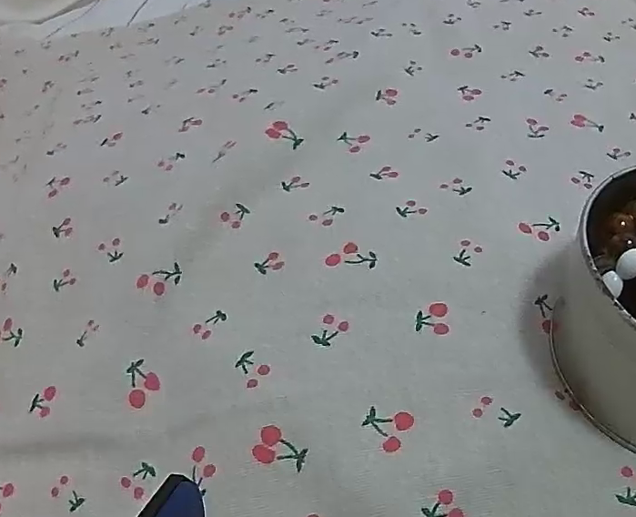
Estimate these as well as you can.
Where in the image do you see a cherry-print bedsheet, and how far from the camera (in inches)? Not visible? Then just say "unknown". (337, 297), 7.9 inches
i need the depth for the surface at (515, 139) 10.1 inches
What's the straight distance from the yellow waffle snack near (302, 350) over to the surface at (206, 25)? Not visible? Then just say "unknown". unknown
